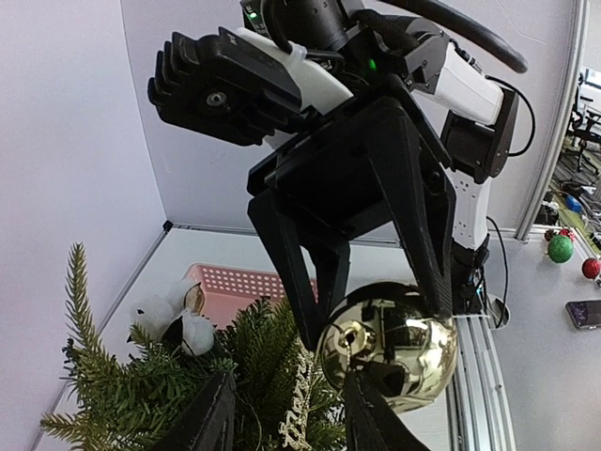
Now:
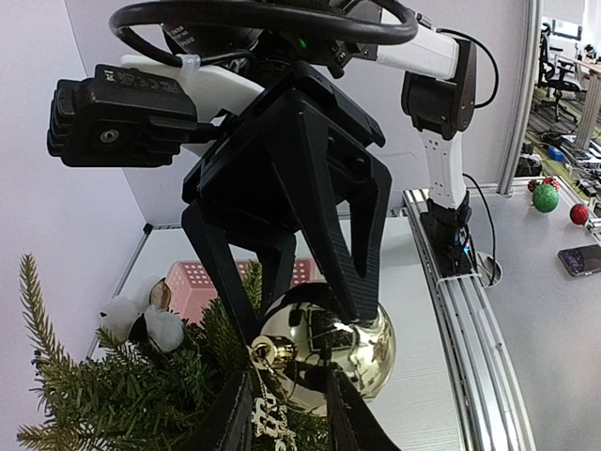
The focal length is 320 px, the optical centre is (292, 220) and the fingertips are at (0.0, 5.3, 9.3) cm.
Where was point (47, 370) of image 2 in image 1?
[88, 363]
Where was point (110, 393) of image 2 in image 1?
[148, 391]
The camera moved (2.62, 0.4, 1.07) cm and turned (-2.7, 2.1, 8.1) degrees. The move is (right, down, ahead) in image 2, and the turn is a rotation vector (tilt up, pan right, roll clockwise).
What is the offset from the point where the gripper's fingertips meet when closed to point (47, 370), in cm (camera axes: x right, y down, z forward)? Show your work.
Same point in image 1: (88, 363)
Lens distortion: too large to triangulate
Estimated depth ~ 12.1 cm
Right of the camera ~ -12.9 cm
Down from the camera ~ 7.9 cm
Offset = (right, down, depth) - fingertips = (-12.9, 7.9, 12.1) - (0.0, 5.3, 9.3) = (-12.9, 2.6, 2.8) cm
If I closed now, would that point be between the fingertips? no
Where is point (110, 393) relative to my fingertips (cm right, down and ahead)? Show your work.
Same point in image 1: (148, 391)
Lens distortion: too large to triangulate
Estimated depth ~ 13.1 cm
Right of the camera ~ -9.4 cm
Down from the camera ~ 9.0 cm
Offset = (right, down, depth) - fingertips = (-9.4, 9.0, 13.1) - (0.0, 5.3, 9.3) = (-9.4, 3.7, 3.8) cm
If I closed now, would that point be between the fingertips? no
